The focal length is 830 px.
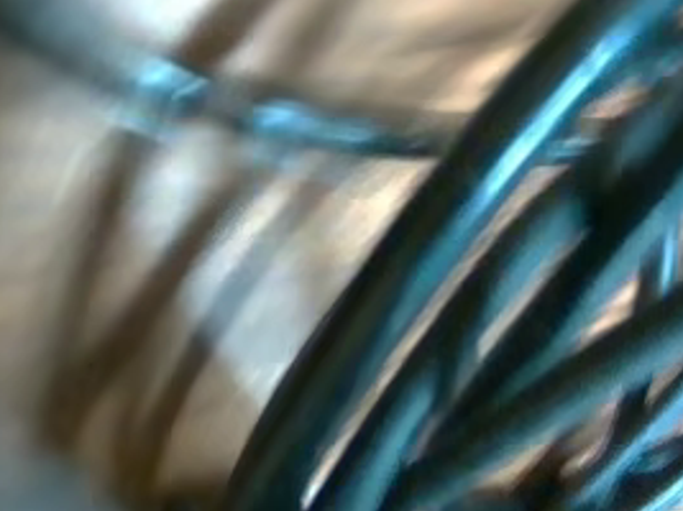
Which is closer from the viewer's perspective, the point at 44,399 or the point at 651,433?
the point at 44,399

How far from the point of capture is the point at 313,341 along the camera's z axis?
9.3cm

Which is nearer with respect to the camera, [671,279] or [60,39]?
[60,39]

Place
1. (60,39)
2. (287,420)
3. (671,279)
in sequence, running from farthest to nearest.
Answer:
(671,279), (287,420), (60,39)

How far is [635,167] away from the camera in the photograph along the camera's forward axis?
105 mm

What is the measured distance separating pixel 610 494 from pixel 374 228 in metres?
0.065

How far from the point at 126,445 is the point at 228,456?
0.013 metres

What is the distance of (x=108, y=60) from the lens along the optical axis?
0.071 metres

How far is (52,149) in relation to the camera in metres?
0.071

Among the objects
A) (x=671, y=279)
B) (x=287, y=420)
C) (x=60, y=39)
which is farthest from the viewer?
(x=671, y=279)

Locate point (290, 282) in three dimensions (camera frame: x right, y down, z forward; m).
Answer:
(-0.006, 0.003, 0.091)

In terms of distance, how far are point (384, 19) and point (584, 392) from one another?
0.054 m

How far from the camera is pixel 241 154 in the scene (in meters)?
0.082

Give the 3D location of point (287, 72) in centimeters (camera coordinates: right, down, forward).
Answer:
(-0.5, -1.8, 8.1)

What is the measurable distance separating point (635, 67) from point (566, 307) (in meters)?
0.030

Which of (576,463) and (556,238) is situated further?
(576,463)

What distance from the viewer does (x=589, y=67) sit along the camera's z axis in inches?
3.74

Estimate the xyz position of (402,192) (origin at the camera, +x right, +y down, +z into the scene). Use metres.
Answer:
(0.007, -0.007, 0.093)

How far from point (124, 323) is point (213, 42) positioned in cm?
2.9

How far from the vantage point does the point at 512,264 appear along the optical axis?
9.6 cm

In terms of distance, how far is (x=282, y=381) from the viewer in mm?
94

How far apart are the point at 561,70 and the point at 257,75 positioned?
3.5 centimetres

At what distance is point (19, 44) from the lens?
6.7 cm
